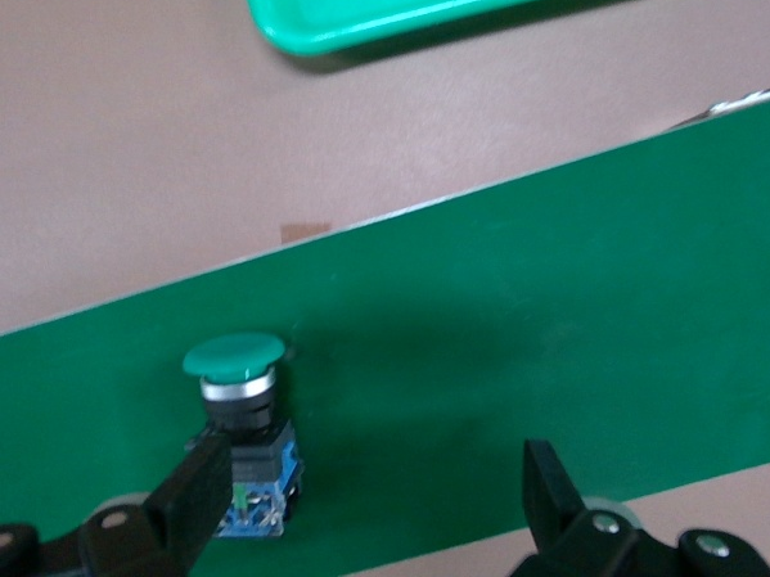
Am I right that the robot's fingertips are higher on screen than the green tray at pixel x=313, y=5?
no
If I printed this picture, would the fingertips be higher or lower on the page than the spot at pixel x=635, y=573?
higher
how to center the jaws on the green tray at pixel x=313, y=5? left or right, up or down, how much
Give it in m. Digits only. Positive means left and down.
0.043, -0.191
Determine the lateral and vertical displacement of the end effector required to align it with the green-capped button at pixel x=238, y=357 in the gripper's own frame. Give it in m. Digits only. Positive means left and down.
0.058, -0.022
